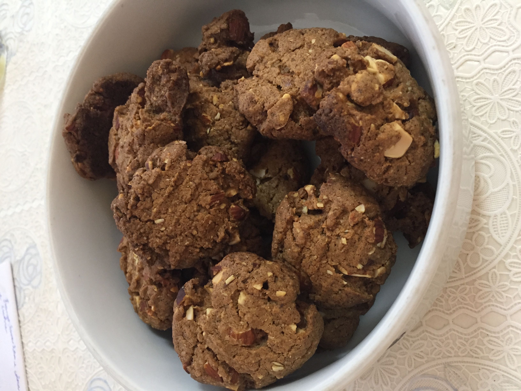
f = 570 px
Q: I'm curious how long the cookie at pixel (378,115) is. Reply in plain English.
A: The estimated length of the cookie at pixel (378,115) is 2.6 in.
Q: Along the viewing direction, how far away is the cookie at pixel (378,115)? Reply in plain English.
A: The cookie at pixel (378,115) has a depth from the camera of 9.5 in.
Q: Please tell me the depth of the chopped nut piece at pixel (400,144) as seen from the camera. Reply in plain English.
A: Measured from the camera, the chopped nut piece at pixel (400,144) is 9.5 in away.
